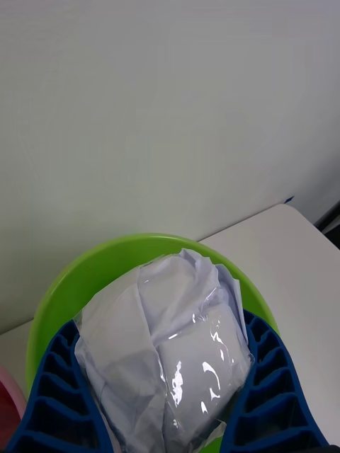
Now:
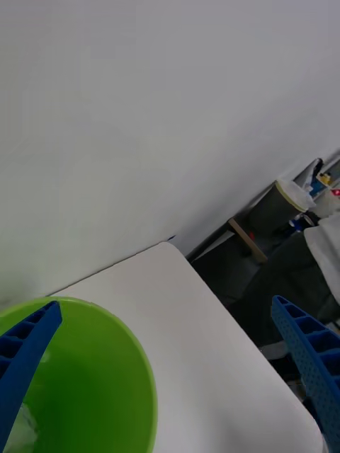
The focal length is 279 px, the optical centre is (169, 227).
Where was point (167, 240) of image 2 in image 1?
[284, 202]
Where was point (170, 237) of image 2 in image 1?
[287, 199]
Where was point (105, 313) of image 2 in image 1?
[211, 254]
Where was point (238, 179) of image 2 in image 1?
out of view
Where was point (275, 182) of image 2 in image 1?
out of view
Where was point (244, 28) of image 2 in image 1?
out of view
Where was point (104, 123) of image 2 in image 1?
[187, 14]
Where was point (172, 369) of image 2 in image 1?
[302, 342]
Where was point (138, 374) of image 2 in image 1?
hidden
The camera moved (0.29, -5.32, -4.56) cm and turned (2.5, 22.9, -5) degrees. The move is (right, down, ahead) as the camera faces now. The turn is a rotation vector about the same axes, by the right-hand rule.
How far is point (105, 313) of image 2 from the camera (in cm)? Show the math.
Match in image 1: (211, 254)
Lens distortion: small
Without the rotation = (211, 254) rotated by (-2.5, -22.9, 5) degrees = (95, 266)
Shift in y = 266 - 313 = -47 px
Pixels from centre = 266 - 227 = 39 px
Depth = (focal length × move down - pixels from centre × move ahead) / shift = (279 × (-5.32) - 39 × (-4.56)) / (-47) = (-1484.28 - (-177.84)) / (-47) = -1306.44 / (-47) = 27.8 cm
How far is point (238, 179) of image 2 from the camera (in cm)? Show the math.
Match in image 1: out of view, so can't triangulate
Depth ≈ 76.8 cm
